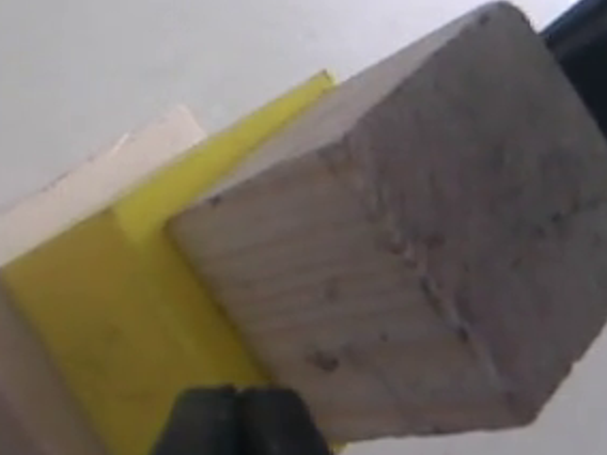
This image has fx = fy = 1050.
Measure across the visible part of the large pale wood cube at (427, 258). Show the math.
Real span ≈ 6.5 cm
Edge pixels: (268, 370), (601, 137)
Apparent span = √((601 − 268)² + (370 − 137)²) = 406 px
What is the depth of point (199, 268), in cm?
17.8
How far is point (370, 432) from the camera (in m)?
0.164
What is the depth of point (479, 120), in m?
0.152
